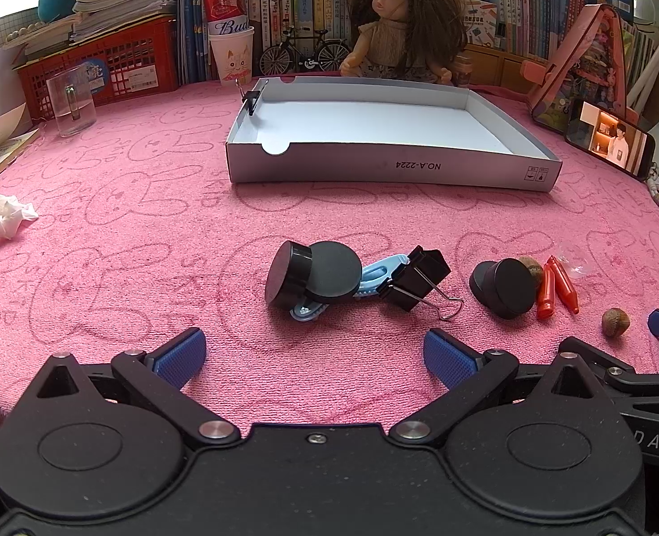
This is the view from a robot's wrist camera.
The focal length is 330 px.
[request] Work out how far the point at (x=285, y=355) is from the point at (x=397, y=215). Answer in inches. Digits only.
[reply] 5.0
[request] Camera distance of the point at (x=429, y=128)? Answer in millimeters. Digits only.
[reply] 351
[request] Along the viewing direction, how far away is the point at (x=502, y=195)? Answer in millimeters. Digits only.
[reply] 260
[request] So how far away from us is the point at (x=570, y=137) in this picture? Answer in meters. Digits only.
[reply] 0.382
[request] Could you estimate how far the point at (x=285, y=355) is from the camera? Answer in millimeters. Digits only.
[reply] 152
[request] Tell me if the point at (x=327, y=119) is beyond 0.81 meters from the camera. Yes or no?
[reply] no
